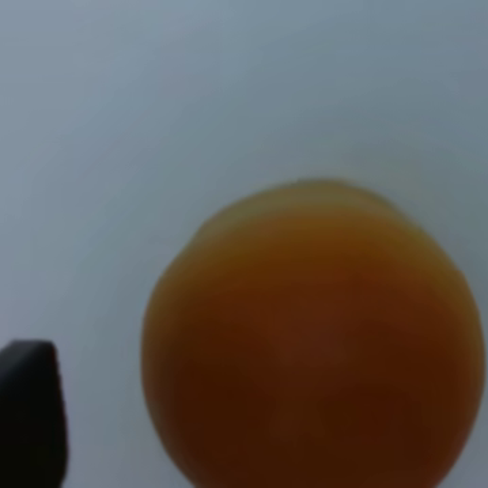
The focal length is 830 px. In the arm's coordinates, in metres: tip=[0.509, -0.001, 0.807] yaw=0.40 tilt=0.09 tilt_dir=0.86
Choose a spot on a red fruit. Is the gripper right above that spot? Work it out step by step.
Red fruit: pixel (314, 332)
Where the gripper would land: (344, 325)
Gap right in the image ~ -0.005 m
Gap up in the image ~ -0.001 m
Image right, in the arm's axes = (cos(yaw), sin(yaw)) = (cos(0.40), sin(0.40)) = (0.921, 0.389)
Image up, in the arm's axes = (-sin(yaw), cos(yaw)) = (-0.389, 0.921)
Move = gap right * image right + gap up * image up = -0.005 * (0.921, 0.389) + (-0.001) * (-0.389, 0.921) = (-0.004, -0.003) m
Goal = tip + move = (0.509, -0.001) + (-0.004, -0.003) = (0.505, -0.004) m
Length of the move = sqrt((-0.004)**2 + (-0.003)**2) = 0.005 m
Lined up (within 0.02 m)? 0.005 < 0.02, so yes
